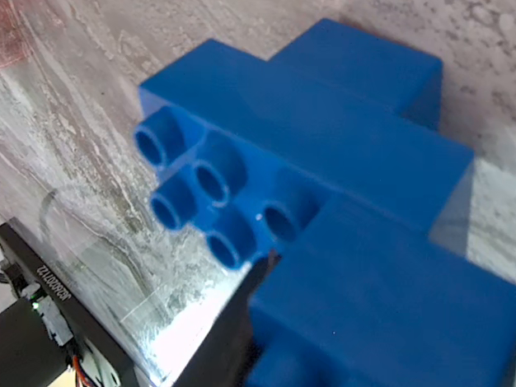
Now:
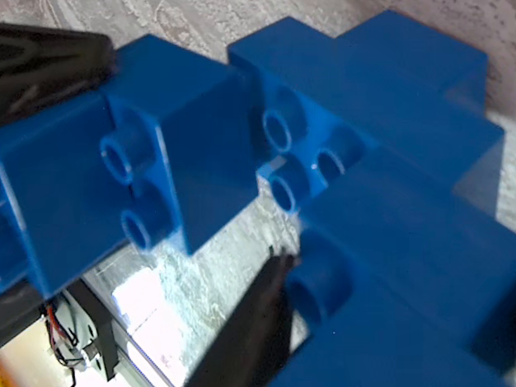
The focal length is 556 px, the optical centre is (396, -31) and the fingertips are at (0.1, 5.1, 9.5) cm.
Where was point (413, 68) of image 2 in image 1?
[358, 85]
